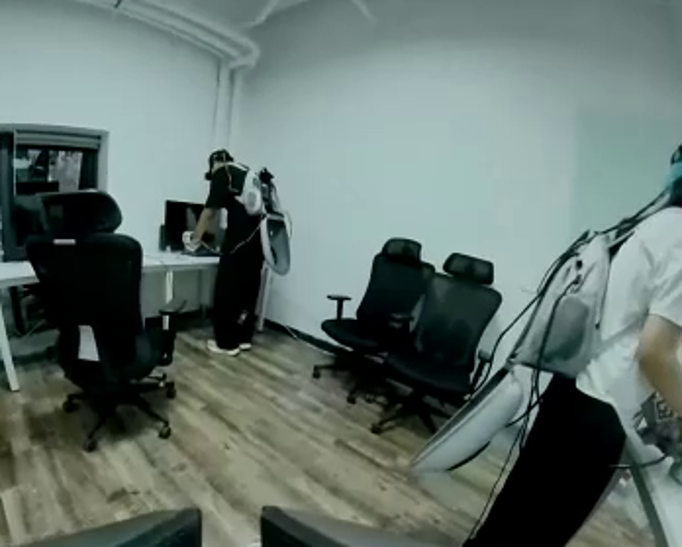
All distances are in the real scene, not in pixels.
Point 314,175 and point 375,275 sit about 3.6 ft from each other.
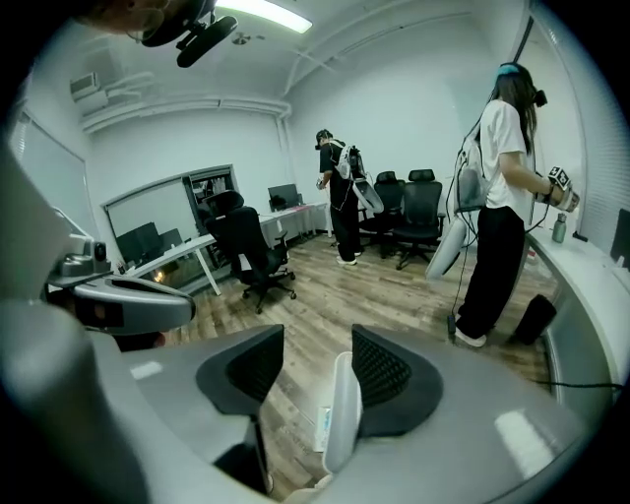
Point 222,314 and point 226,273 sit about 3.7 ft from each other.
